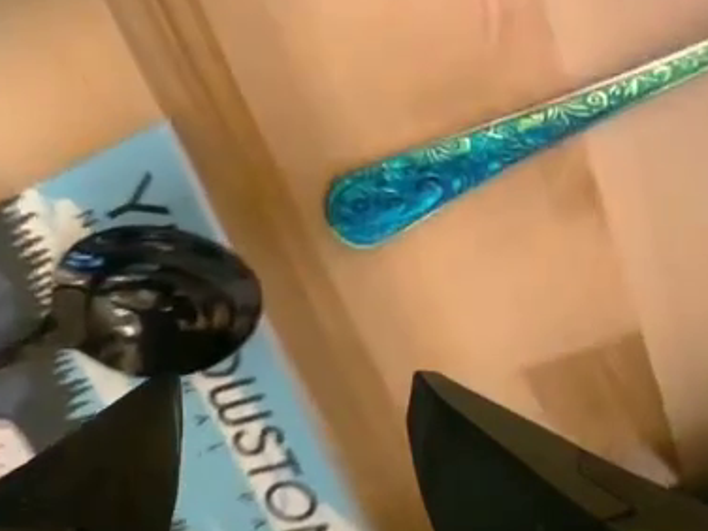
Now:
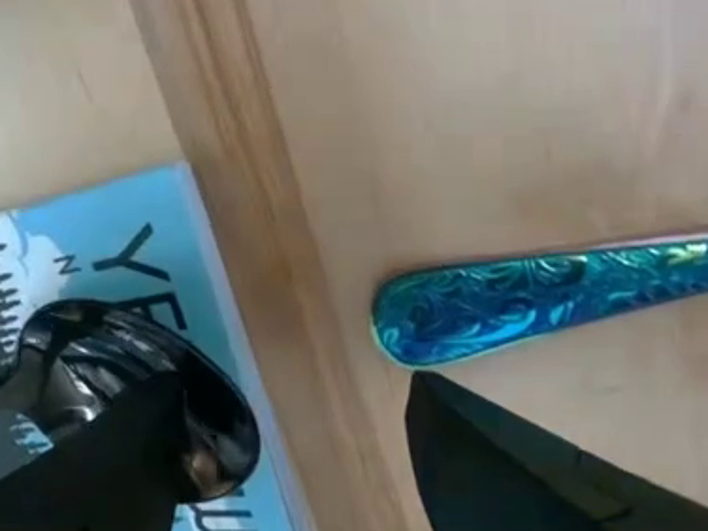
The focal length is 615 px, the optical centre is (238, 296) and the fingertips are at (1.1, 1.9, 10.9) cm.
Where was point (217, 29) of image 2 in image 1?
[178, 19]
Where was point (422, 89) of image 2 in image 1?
[332, 33]
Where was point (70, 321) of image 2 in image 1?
[111, 252]
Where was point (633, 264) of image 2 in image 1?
[500, 136]
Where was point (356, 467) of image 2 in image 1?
[337, 343]
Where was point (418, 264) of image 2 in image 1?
[352, 165]
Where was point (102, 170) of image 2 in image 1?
[103, 138]
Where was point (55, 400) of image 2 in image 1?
[98, 328]
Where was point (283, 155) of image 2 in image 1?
[239, 101]
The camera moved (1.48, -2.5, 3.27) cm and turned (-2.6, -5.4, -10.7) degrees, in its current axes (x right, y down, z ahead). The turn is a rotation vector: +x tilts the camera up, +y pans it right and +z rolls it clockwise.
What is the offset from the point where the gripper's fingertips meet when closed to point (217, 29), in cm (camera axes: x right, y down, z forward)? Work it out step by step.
Match in image 1: (178, 19)
Lens distortion: small
With the camera's turn undone = (178, 19) rotated by (2.6, 5.4, 10.7) degrees = (291, -16)
Disparity in x = 291 − 217 = 74 px
Pixels from centre = 291 − 238 = 53 px
Depth = (focal length × move right − pixels from centre × move ahead) ÷ disparity = (615 × 1.48 − 53 × 3.27) ÷ 74 = (910.2 − 173.31) ÷ 74 = 736.89 ÷ 74 = 10.0 cm
Right of the camera = (x − centre x) × depth ÷ focal length = (217 − 238) × 10.0 ÷ 615 = -0.3 cm
Down from the camera = (y − centre y) × depth ÷ focal length = (29 − 296) × 10.0 ÷ 615 = -4.3 cm
From the fingertips = (right, down, depth) − fingertips = (-0.3, -4.3, 10.0) − (1.1, 1.9, 10.9) = (-1.4, -6.2, -0.9) cm
Is that point where the fingertips would close? no
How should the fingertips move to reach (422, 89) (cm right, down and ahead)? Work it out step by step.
Match in image 1: (332, 33)
Lens distortion: small
With the camera's turn undone = (332, 33) rotated by (2.6, 5.4, 10.7) degrees = (447, 22)
Disparity in y = 22 − 89 = -67 px
Pixels from centre = 22 − 296 = -274 px
Depth = (focal length × move down − pixels from centre × move ahead) ÷ disparity = (615 × (-2.5) − (-274) × 3.27) ÷ (-67) = (-1537.5 − (-895.98)) ÷ (-67) = -641.52 ÷ (-67) = 9.6 cm
Right of the camera = (x − centre x) × depth ÷ focal length = (422 − 238) × 9.6 ÷ 615 = 2.9 cm
Down from the camera = (y − centre y) × depth ÷ focal length = (89 − 296) × 9.6 ÷ 615 = -3.2 cm
From the fingertips = (right, down, depth) − fingertips = (2.9, -3.2, 9.6) − (1.1, 1.9, 10.9) = (1.8, -5.1, -1.3) cm
Is that point where the fingertips would close? no
